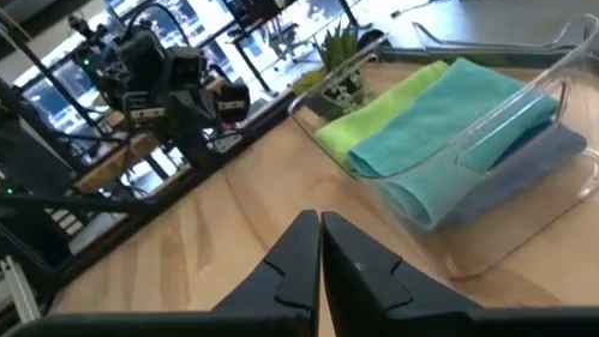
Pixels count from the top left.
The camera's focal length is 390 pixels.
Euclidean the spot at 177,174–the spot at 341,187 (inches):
18.7
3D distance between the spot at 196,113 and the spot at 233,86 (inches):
4.6
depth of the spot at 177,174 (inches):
32.1
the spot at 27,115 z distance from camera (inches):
68.1
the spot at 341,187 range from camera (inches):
17.7
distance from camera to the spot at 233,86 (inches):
25.7
